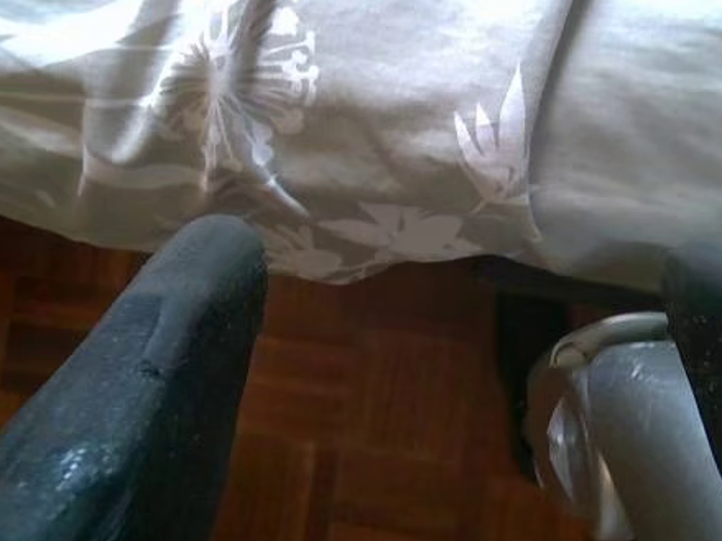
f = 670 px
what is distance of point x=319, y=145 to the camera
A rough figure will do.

The camera is 0.27 m from point x=319, y=145.

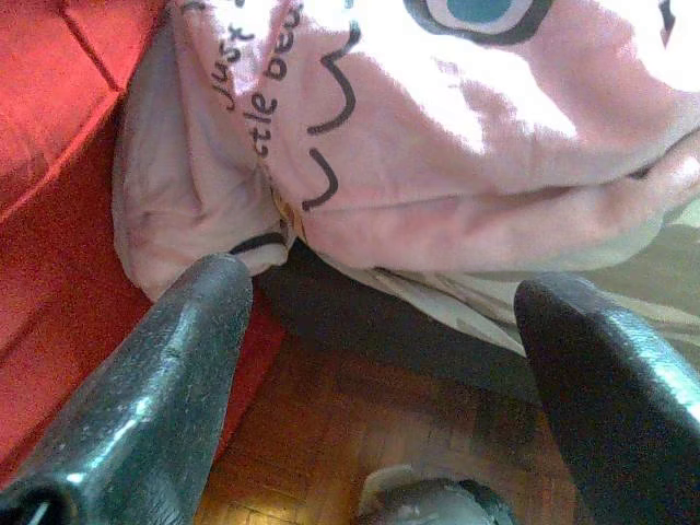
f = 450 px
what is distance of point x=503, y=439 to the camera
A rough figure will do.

The camera is 0.52 m from point x=503, y=439.

